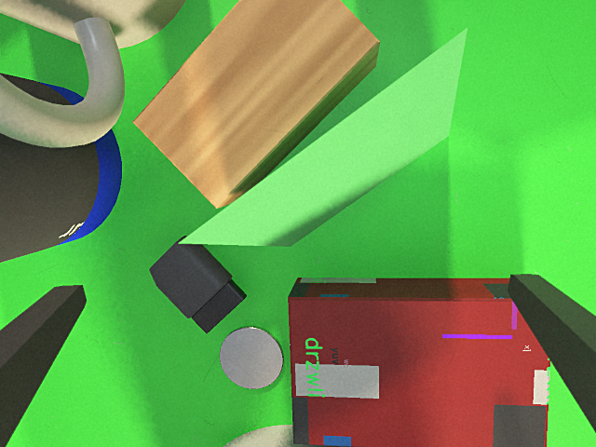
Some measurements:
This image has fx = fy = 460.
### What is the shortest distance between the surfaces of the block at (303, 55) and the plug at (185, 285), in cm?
2.2 cm

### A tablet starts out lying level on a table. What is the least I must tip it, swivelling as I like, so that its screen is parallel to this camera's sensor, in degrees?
11°

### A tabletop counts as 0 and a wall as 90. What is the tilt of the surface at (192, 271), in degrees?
0°

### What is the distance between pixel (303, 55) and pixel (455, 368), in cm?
9.9 cm

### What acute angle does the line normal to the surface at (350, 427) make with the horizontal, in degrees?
90°

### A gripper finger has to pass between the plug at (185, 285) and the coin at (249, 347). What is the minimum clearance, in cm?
0.6 cm

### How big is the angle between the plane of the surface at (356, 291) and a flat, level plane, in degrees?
90°

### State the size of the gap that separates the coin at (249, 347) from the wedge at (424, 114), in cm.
3.2 cm

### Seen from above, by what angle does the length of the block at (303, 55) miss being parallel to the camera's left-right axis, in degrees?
44°

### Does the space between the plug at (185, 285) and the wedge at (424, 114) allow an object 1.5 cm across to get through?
Yes

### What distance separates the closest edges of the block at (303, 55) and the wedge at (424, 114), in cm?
0.5 cm

